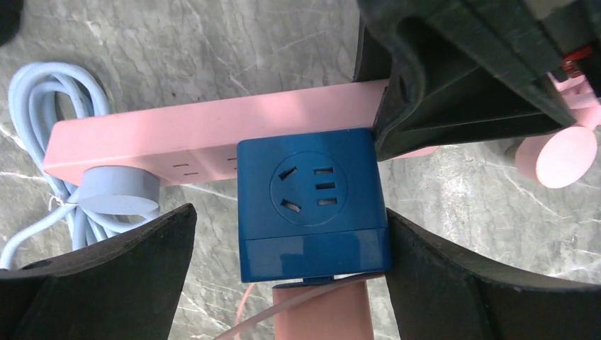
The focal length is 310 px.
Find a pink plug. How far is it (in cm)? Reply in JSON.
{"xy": [553, 156], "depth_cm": 17.5}
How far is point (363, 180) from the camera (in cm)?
12.2
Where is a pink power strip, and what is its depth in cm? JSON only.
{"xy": [176, 141], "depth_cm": 13.7}
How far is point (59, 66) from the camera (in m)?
0.201
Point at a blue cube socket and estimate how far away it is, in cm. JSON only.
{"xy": [314, 223], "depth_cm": 11.7}
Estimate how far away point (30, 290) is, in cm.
5.6
